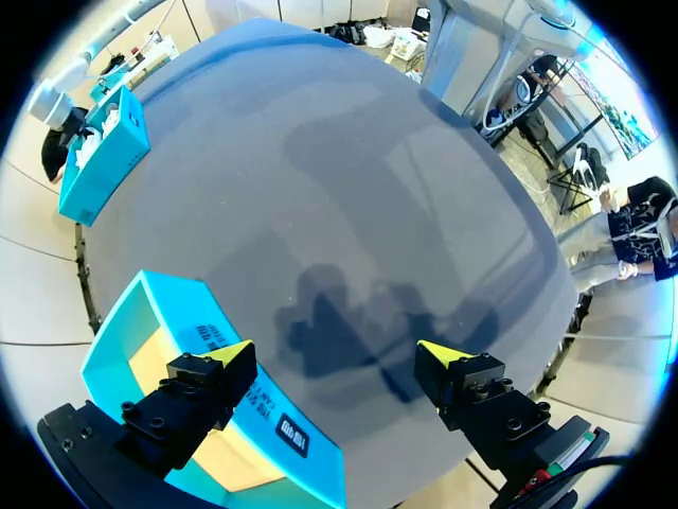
Of the spot at (298,294) and the spot at (404,136), the more remote from the camera is the spot at (404,136).
In this image, the depth of the spot at (182,151) is roughly 0.365m.
The 3D distance between the spot at (308,148) and the spot at (262,146) comes to 0.090m.
The camera's distance to the spot at (444,193) comes out to 0.355m.
The estimated depth of the spot at (308,148) from the camera is 0.364m.
Going straight from the spot at (298,294) to the spot at (404,136) covers 0.349m.
